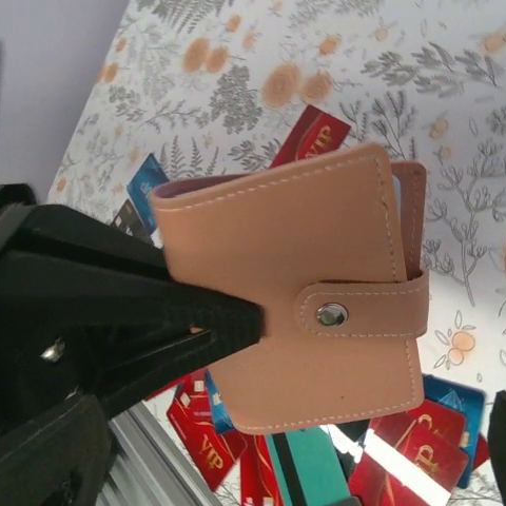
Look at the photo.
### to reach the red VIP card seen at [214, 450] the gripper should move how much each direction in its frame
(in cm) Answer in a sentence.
The arm brings its fingertips to the red VIP card seen at [214, 450] by translating the gripper 6.9 cm to the left, 21.9 cm down and 18.3 cm forward.

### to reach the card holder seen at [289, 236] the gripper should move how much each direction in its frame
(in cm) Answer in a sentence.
The arm brings its fingertips to the card holder by translating the gripper 0.4 cm to the left, 2.1 cm up and 4.9 cm forward.

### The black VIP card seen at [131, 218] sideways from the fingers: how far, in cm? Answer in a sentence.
To line the gripper up with the black VIP card seen at [131, 218], it needs to move 19.0 cm to the left.

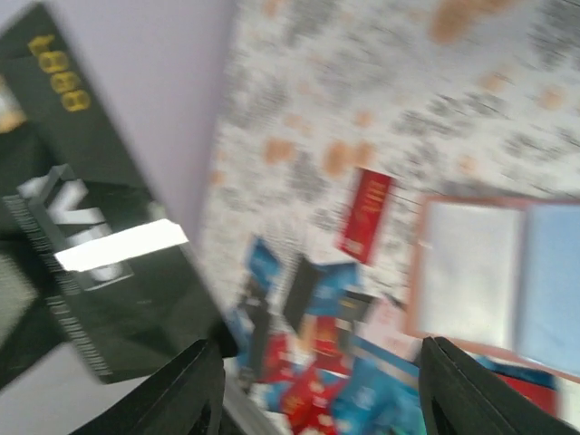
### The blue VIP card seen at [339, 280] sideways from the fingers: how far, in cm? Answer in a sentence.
To line the gripper up with the blue VIP card seen at [339, 280], it needs to move 1.3 cm to the right.

